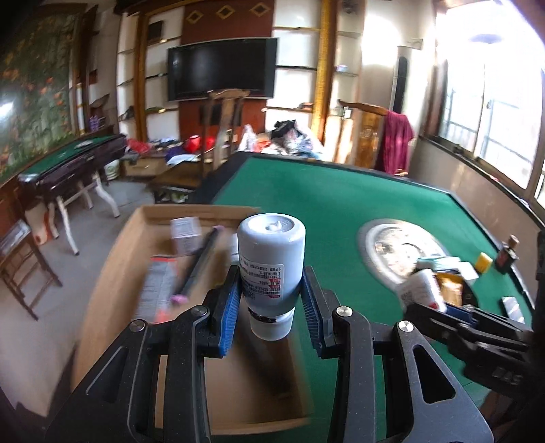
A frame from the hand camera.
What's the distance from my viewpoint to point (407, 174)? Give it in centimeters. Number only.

115.0

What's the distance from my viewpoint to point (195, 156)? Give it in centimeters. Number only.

189.7

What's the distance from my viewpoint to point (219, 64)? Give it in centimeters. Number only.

166.5

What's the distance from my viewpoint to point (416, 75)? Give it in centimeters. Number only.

119.8

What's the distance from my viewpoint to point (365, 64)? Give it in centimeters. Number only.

148.7

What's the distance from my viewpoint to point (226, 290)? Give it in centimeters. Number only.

9.2

